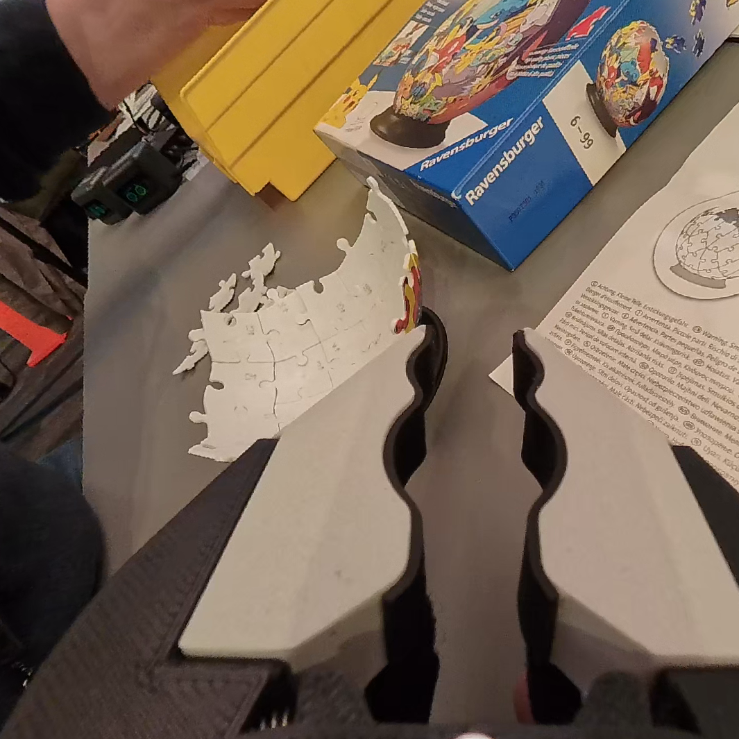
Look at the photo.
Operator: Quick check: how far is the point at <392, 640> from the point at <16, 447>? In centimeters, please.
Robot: Around 342.1 centimeters.
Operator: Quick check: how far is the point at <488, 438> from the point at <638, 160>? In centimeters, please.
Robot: Around 13.9 centimeters.
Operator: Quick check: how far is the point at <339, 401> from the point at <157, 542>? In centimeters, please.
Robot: Around 3.8 centimeters.
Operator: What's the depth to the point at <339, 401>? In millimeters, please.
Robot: The camera is 107 millimeters from the point at <339, 401>.
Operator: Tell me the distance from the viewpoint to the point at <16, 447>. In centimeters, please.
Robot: Estimated at 305.1 centimeters.
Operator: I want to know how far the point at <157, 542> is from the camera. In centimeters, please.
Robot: Estimated at 8.2 centimeters.
